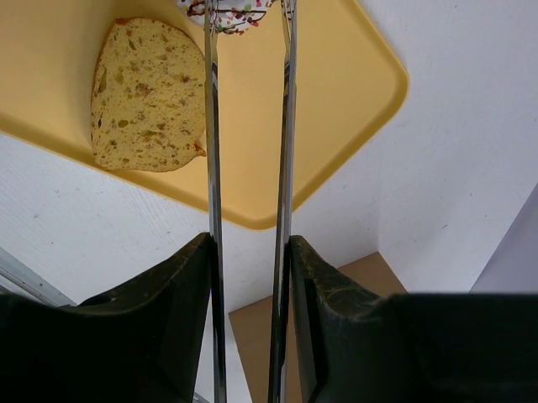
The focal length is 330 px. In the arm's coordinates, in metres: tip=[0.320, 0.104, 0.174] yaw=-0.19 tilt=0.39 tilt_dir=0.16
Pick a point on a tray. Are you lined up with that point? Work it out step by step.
Tray: pixel (336, 91)
Going straight down, the gripper lands at: (191, 110)
Gap right in the picture ≈ 0.135 m
Gap up in the picture ≈ -0.017 m (as if seen from straight overhead; perspective puts the point's pixel above the landing spot)
Picture right, in the arm's axes = (cos(yaw), sin(yaw)) = (cos(-0.19), sin(-0.19)) = (0.982, -0.189)
Picture up, in the arm's axes = (-sin(yaw), cos(yaw)) = (0.189, 0.982)
Move = gap right · picture right + gap up · picture up = 0.135 · (0.982, -0.189) + (-0.017) · (0.189, 0.982) = (0.129, -0.042) m
Goal = tip + move = (0.320, 0.104) + (0.129, -0.042) = (0.449, 0.062) m
Distance to move = √(0.129² + (-0.042)²) = 0.136 m
Lined up (within 0.02 m)? 0.136 ≥ 0.02, so no
